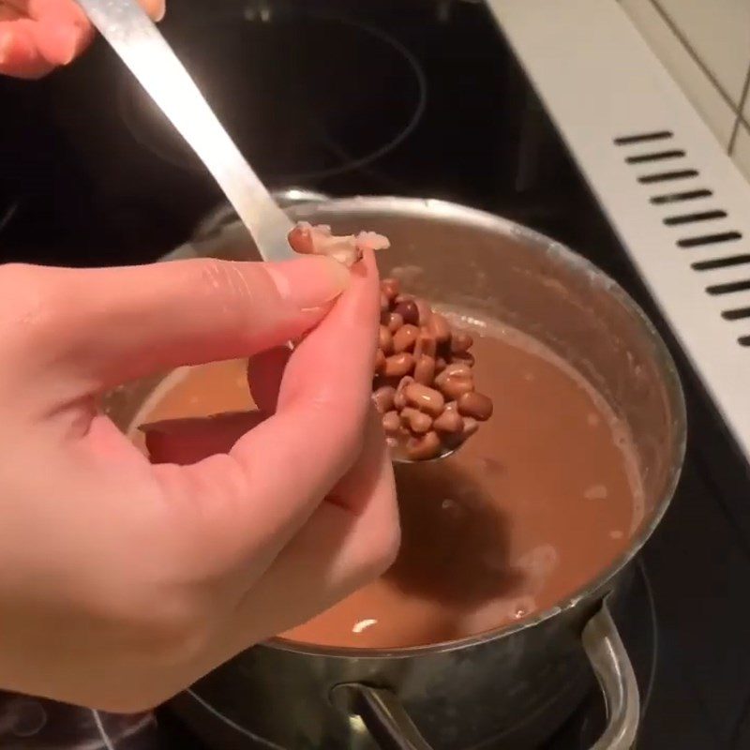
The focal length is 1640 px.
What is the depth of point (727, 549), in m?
0.564
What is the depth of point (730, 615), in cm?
55.1
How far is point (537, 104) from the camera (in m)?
0.682
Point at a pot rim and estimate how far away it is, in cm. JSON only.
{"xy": [611, 290], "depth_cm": 60.4}
